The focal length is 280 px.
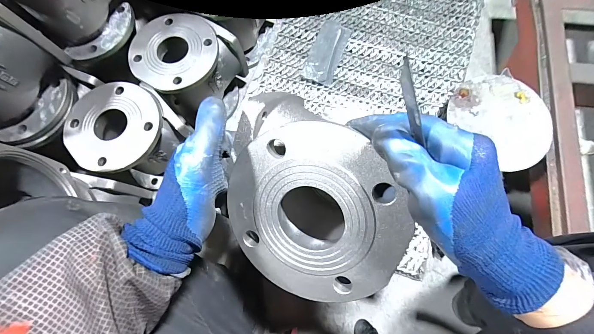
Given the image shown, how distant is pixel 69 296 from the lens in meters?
0.198

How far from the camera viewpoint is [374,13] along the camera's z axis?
56.0cm

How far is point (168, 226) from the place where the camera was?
21.7cm

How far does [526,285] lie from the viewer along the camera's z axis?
16.8 cm

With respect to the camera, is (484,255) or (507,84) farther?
(507,84)

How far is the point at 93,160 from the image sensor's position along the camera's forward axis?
0.501 m

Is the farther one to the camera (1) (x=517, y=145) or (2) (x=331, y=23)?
(2) (x=331, y=23)

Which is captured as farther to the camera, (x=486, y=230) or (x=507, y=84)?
(x=507, y=84)

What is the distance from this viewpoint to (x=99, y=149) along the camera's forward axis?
50.8cm

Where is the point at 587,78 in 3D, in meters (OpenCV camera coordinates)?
(0.698, -0.212, 0.664)

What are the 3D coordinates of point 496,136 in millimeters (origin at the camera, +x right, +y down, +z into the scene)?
(327, -50, 453)

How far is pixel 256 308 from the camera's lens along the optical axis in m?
0.537

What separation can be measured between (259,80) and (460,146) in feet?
1.393

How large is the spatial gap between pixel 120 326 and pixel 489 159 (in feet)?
0.933

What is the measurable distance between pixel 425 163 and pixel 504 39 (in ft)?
2.676

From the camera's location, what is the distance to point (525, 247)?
174 millimetres

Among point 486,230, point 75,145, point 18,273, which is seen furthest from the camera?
point 75,145

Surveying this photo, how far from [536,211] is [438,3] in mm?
461

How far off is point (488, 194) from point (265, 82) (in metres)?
0.442

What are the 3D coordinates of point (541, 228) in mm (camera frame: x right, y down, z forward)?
(474, 118, 535)

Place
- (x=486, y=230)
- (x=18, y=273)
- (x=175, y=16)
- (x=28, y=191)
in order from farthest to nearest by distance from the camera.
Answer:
(x=175, y=16), (x=28, y=191), (x=18, y=273), (x=486, y=230)

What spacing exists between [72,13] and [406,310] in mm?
871

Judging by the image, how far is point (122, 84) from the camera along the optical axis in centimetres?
53.9
